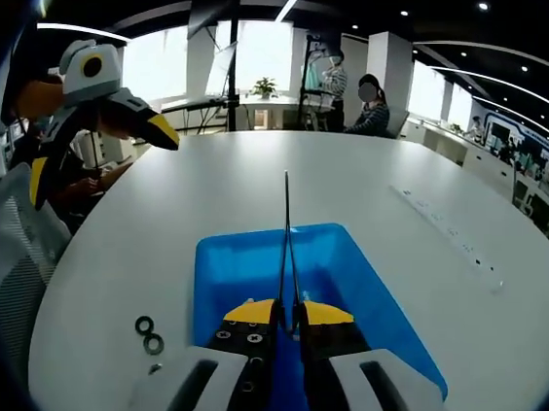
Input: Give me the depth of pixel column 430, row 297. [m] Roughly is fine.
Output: 0.15 m
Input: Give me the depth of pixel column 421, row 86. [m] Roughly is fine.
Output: 3.37 m
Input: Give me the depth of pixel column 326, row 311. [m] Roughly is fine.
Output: 0.09 m
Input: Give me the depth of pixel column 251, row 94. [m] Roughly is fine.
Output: 3.02 m
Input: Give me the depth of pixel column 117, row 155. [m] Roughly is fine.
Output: 2.51 m
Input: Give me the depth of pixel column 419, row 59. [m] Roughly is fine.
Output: 3.09 m
